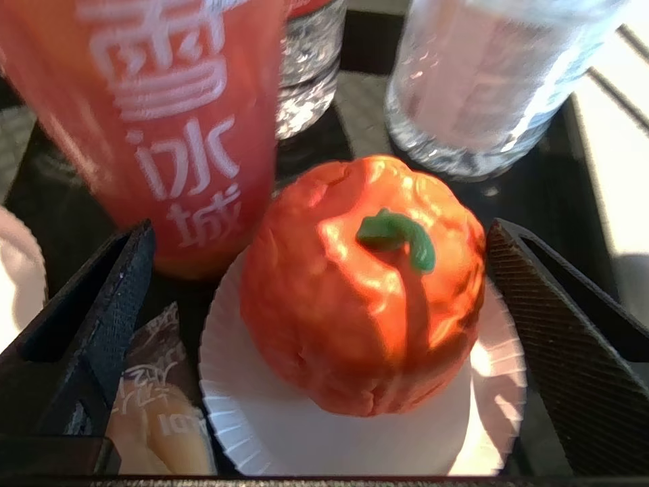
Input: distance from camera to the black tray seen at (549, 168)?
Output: About 9.1 inches from the camera.
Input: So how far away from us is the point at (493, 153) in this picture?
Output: Around 8.0 inches.
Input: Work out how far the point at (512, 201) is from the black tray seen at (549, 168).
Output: Roughly 1.2 inches in a straight line.
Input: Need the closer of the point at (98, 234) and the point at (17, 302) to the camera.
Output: The point at (17, 302) is nearer the lens.
